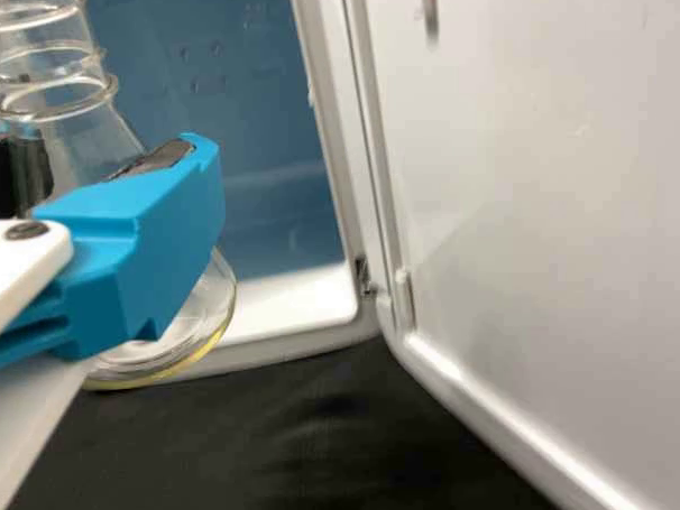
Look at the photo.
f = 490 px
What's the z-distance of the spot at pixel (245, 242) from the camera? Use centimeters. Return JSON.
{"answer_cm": 44}

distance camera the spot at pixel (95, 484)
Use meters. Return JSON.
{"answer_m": 0.30}

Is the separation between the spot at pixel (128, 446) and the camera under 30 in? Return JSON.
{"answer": true}

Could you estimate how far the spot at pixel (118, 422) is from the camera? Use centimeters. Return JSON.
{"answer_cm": 35}

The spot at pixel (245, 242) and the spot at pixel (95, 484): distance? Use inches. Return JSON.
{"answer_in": 9}

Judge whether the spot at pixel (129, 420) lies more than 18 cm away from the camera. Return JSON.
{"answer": true}

